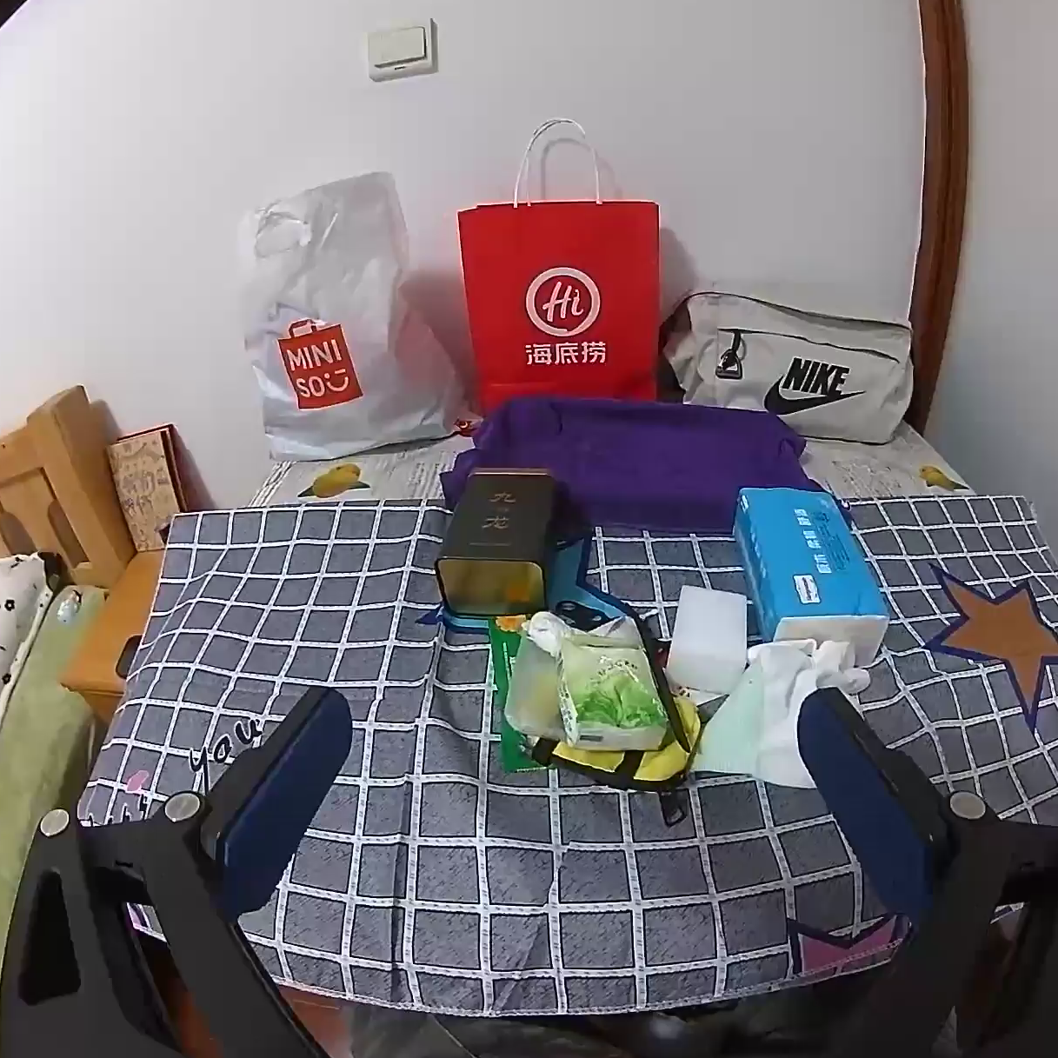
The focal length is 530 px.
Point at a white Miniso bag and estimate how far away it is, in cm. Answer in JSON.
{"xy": [350, 368], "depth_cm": 51.8}
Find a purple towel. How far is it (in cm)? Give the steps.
Location: (655, 466)
Endpoints: (462, 453), (806, 477)
Span in the image = √((806 - 462)² + (477 - 453)²) = 345 px
Real span ≈ 35.4 cm
Distance = focal length × real span / span in the image = 530 × 35.4 / 345 = 54.4 cm
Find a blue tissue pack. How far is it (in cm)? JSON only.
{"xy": [809, 576], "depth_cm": 35.2}
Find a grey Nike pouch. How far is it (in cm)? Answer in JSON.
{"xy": [838, 375], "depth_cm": 59.8}
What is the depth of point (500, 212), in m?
0.512
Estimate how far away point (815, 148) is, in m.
0.566
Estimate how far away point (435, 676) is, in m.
0.355
